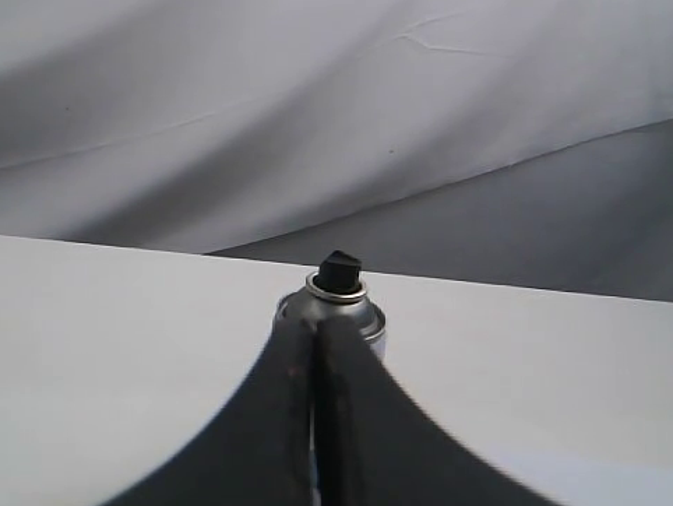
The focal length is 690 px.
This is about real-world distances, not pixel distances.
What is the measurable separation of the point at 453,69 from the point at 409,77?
5.9 cm

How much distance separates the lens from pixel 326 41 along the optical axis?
870 millimetres

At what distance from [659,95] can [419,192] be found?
35.0cm

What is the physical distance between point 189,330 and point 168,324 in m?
0.020

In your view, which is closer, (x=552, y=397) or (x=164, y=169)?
(x=552, y=397)

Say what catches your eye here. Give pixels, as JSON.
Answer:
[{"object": "spray can", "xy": [338, 309]}]

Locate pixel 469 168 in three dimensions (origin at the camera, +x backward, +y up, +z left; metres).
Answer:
(-0.982, 0.121, -0.190)

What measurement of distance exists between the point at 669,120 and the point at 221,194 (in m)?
0.637

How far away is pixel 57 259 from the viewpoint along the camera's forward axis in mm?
658

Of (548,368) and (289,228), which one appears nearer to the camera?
(548,368)

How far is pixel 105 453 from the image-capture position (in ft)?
1.402

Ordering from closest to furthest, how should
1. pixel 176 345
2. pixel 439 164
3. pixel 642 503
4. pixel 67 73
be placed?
pixel 642 503
pixel 176 345
pixel 67 73
pixel 439 164

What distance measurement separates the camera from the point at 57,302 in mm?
584

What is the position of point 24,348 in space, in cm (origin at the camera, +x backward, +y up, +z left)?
(-51.4, -7.1, 23.4)

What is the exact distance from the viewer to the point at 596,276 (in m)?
1.105

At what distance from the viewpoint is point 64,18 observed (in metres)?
0.815

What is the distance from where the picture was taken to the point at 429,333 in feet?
2.056

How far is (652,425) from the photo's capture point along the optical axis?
0.544 meters
